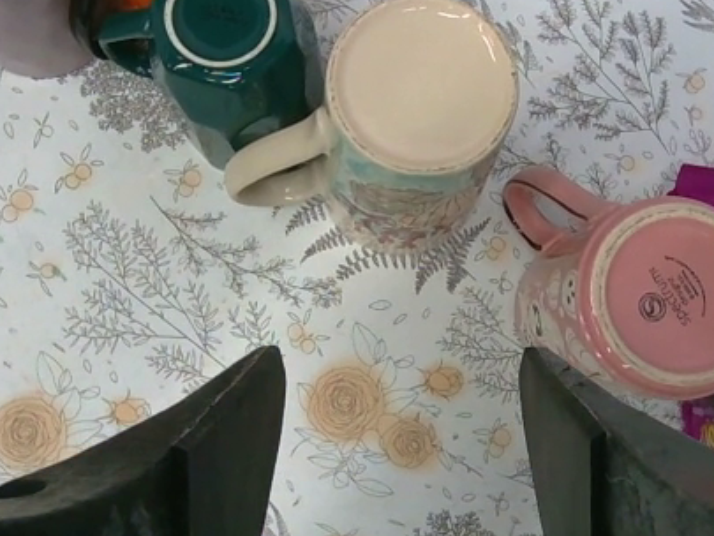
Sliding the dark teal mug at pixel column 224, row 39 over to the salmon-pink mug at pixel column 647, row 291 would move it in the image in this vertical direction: down.
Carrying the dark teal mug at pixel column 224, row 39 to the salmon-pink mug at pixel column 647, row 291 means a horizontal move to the right in the frame.
